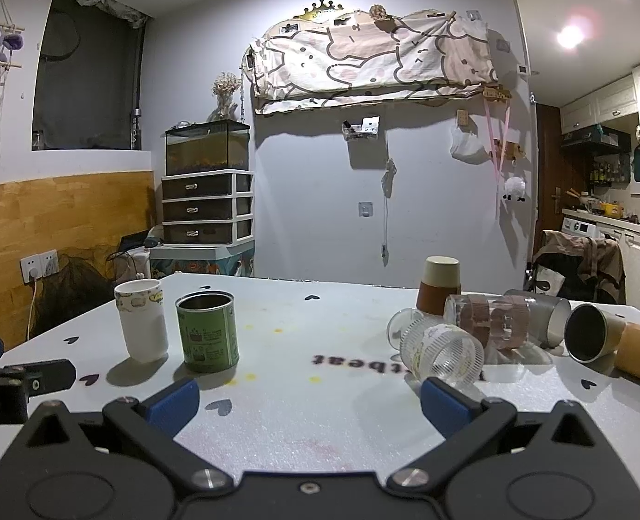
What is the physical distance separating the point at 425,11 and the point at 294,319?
4.321ft

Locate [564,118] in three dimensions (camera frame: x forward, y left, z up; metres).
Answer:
(2.559, -2.398, 1.476)

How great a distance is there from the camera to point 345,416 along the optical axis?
31.0 cm

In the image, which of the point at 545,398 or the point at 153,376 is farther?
the point at 153,376

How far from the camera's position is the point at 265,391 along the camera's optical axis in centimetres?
35.1

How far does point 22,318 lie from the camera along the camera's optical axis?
833mm

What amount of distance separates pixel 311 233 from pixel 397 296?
2.527 feet

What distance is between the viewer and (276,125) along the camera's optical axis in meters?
1.336

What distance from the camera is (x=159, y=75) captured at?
1420mm

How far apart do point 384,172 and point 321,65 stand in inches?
19.70

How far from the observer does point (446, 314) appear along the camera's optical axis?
457 millimetres

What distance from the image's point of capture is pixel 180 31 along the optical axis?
1.353m

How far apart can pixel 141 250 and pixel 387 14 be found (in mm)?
1399

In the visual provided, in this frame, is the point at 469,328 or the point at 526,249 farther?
the point at 526,249

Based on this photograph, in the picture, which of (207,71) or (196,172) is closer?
(196,172)

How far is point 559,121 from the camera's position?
2.638 meters

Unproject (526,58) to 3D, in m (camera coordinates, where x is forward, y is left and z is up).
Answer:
(1.011, -0.813, 0.827)

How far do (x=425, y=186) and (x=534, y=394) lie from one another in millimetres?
1031

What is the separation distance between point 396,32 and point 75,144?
137.1cm

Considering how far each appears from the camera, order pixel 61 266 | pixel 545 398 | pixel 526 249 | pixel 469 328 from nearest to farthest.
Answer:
pixel 545 398
pixel 469 328
pixel 61 266
pixel 526 249

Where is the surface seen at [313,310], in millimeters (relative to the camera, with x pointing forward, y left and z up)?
(599, 12, -89)

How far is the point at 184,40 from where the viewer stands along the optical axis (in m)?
1.358

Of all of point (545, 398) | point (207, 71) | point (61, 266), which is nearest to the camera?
point (545, 398)
